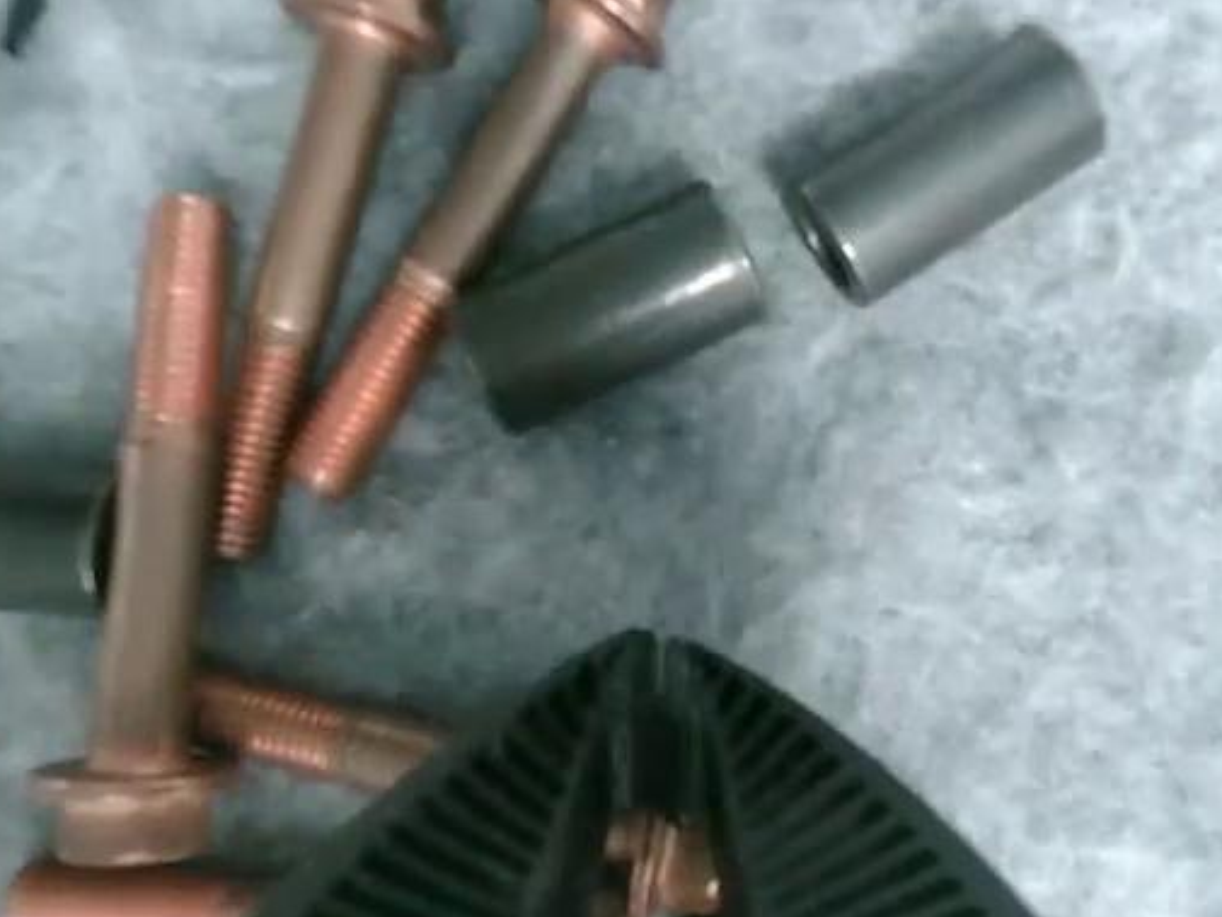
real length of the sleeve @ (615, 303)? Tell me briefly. I make the sleeve @ (615, 303) about 3.3 centimeters.
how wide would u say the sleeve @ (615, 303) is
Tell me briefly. 1.7 centimeters
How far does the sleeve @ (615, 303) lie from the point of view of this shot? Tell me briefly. The depth is 12.1 centimeters.
